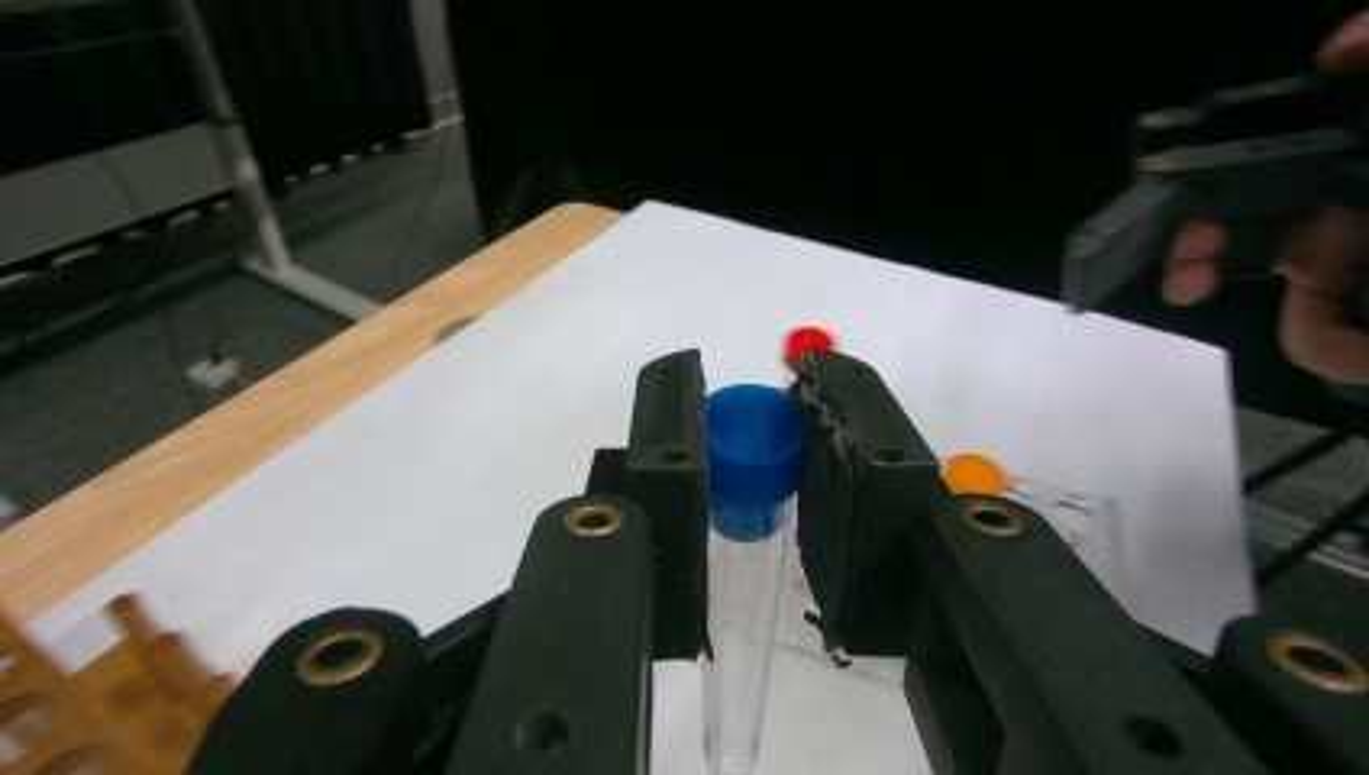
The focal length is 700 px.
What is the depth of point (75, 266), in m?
1.799
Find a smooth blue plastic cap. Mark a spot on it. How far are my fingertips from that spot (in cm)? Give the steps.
Where the fingertips would meet: pixel (744, 434), depth ≈ 11.4 cm
Smooth blue plastic cap: pixel (753, 421), depth ≈ 9.2 cm
Forward = object depth - fingertip depth = 9.2 - 11.4 = -2.2 cm
Right of the fingertips ≈ -0.1 cm
Down from the fingertips ≈ -0.3 cm
Distance = sqrt(forward^2 + right^2 + down^2) = sqrt((-2.2)^2 + (-0.1)^2 + (-0.3)^2) = 2.2 cm
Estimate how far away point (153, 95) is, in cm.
173.8
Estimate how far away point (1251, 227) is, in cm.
20.4
